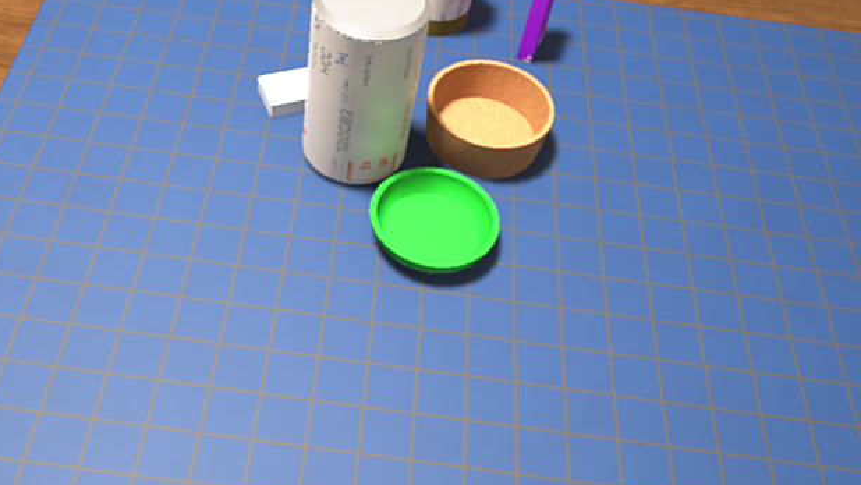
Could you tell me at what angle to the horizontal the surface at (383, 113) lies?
90°

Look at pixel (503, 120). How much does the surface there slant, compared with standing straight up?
90°

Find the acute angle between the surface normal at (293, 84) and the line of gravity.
0°

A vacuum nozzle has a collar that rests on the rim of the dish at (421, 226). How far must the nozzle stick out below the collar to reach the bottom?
0.5 inches

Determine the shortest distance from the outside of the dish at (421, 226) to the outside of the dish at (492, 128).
0.7 inches

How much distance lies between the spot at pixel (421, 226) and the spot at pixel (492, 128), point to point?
4.1 inches

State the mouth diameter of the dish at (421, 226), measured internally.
2.8 inches

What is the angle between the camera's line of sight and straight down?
40°

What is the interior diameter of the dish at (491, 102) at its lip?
3.0 inches

